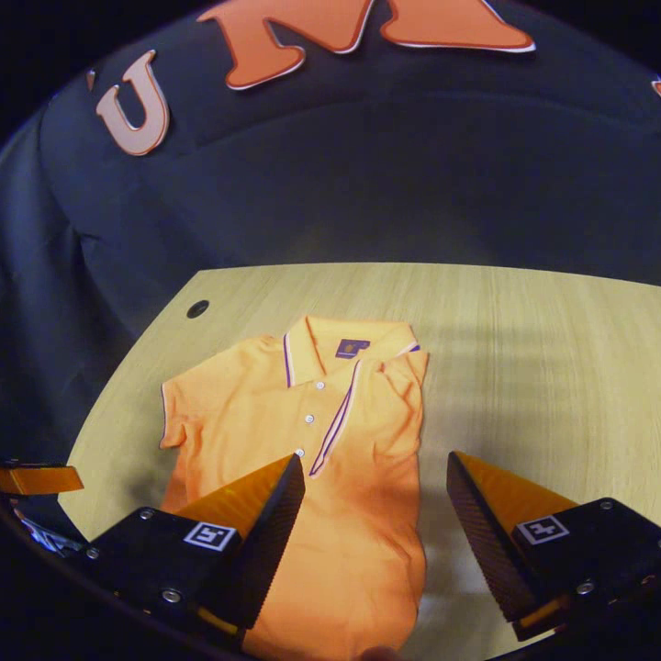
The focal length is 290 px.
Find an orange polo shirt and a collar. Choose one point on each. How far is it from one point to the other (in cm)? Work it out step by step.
Orange polo shirt: pixel (308, 393), depth ≈ 32.0 cm
Collar: pixel (316, 331), depth ≈ 39.4 cm
Difference in the image plane ≈ 8.0 cm
Depth difference = 39.4 - 32.0 = 7.4 cm
Total distance = √(difference in the image plane² + depth difference²) = √(8.0² + 7.4²) = 10.9 cm
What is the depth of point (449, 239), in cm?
38.9
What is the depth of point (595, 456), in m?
0.19
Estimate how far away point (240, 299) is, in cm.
49.3
